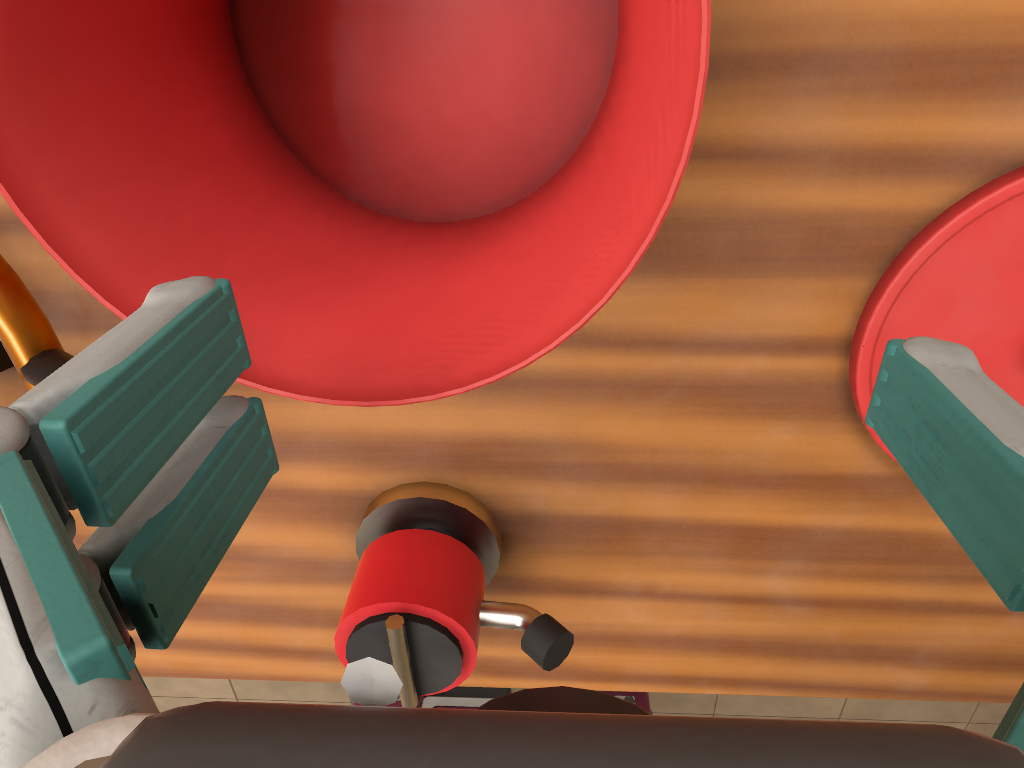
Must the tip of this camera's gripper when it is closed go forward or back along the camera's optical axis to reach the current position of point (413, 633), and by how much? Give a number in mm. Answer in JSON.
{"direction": "forward", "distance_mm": 155}

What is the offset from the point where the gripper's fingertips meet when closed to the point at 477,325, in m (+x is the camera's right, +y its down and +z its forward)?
(-0.018, -0.015, 0.053)

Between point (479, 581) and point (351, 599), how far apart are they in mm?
60

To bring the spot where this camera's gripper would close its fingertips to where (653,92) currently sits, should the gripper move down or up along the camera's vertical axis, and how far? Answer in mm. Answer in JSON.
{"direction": "up", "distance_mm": 69}

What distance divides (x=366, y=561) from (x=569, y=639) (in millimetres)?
100

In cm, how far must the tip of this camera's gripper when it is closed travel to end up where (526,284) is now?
6.4

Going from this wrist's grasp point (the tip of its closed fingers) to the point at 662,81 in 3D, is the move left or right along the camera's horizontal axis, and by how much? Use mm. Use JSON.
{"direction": "right", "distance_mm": 25}

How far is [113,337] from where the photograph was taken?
0.338 ft

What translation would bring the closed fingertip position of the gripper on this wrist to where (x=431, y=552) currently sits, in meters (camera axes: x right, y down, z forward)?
(-0.046, 0.078, 0.177)

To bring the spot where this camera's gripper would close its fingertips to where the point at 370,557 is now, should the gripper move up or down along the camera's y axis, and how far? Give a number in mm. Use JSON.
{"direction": "down", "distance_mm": 82}

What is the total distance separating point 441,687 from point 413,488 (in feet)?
0.305

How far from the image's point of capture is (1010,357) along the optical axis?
28.0 cm

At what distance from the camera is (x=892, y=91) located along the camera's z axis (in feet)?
0.779

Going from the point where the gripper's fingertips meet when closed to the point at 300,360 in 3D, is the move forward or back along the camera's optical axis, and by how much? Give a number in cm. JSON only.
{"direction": "forward", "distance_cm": 4.3}

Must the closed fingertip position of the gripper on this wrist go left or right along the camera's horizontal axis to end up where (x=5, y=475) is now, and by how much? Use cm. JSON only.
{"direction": "left", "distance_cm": 6.5}

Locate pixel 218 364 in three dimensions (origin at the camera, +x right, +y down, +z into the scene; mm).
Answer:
(-53, -4, 121)

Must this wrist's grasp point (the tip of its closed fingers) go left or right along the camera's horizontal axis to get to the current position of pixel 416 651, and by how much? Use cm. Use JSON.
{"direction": "left", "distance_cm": 5.0}

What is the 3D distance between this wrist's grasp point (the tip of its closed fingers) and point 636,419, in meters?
0.190

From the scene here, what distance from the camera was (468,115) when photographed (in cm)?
24.8

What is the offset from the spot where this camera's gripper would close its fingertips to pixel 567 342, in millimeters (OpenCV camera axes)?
(16, -17, 164)
